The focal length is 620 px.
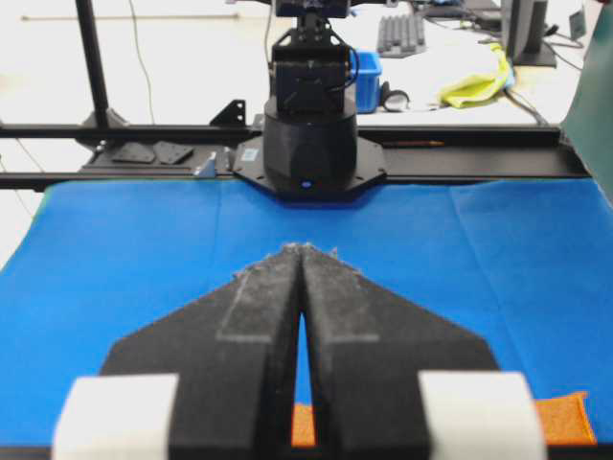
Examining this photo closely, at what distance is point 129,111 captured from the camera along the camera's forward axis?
1009 mm

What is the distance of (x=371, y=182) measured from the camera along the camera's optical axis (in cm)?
72.1

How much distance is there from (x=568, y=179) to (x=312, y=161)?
319mm

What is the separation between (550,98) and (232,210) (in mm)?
648

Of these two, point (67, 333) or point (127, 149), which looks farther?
point (127, 149)

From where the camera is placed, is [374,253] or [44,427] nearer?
[44,427]

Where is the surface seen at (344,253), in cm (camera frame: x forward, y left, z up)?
(63.2, -4.2, -1.5)

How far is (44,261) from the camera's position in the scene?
0.620 m

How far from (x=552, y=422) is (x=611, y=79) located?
32.9 centimetres

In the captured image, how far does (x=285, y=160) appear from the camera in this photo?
69.5 centimetres

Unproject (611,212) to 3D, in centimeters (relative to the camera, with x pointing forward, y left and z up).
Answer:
(69.3, -34.4, 3.0)

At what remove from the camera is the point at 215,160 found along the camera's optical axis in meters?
0.775

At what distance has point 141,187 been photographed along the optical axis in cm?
74.5

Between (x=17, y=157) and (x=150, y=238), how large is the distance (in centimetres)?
31.3

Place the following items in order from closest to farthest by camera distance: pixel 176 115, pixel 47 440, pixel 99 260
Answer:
pixel 47 440
pixel 99 260
pixel 176 115

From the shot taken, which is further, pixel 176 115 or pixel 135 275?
pixel 176 115

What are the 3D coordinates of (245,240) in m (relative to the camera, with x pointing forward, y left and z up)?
(0.653, 0.060, -0.001)

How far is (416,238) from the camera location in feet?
2.155

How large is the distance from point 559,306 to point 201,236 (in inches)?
14.17

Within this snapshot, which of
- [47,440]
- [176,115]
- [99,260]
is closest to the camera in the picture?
[47,440]

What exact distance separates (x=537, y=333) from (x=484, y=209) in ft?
0.652

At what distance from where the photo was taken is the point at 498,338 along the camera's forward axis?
1.768ft

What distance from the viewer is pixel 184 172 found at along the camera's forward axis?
774 mm
